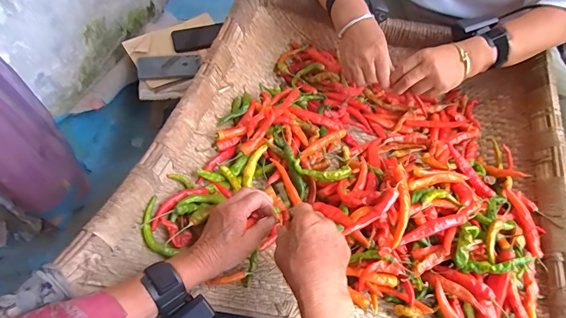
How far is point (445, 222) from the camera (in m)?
0.490
